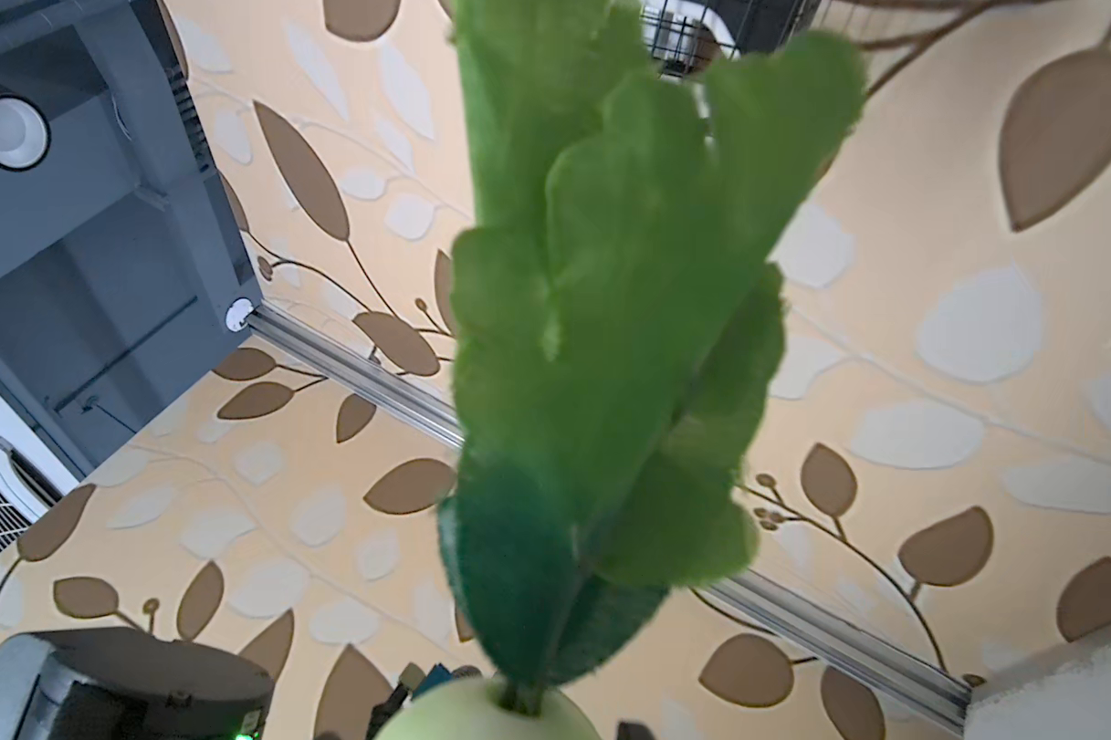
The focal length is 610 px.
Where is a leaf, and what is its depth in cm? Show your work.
Position in the image: (1074, 109)
Endpoints: (1017, 89), (1101, 174)
Size in the image = sqrt((1101 - 1017)^2 + (174 - 89)^2) = 120 px
Physical size: about 5.8 cm
Distance = focal length * physical size / size in the image = 610 * 5.8 / 120 = 29.5 cm
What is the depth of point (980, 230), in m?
0.348
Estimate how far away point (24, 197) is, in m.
1.883
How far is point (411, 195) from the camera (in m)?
0.588
